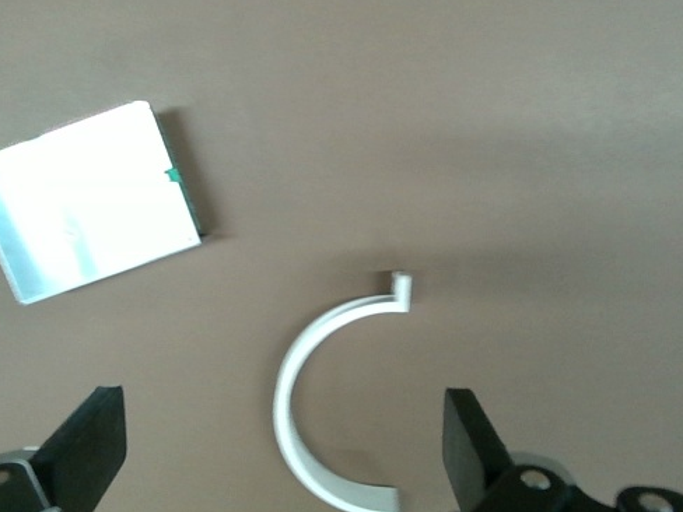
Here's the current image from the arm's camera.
do i go right to grab the plate seen at (83,221)? (yes/no) -> No
I need the approach-axis distance from the fingertips to the plate seen at (83,221). A rough figure will do. -> Approx. 194 mm.
What vertical offset, in the gripper frame, lies between the plate seen at (83,221) and the gripper's approach axis? A rough figure will do. -> 40 mm up in the tool frame.
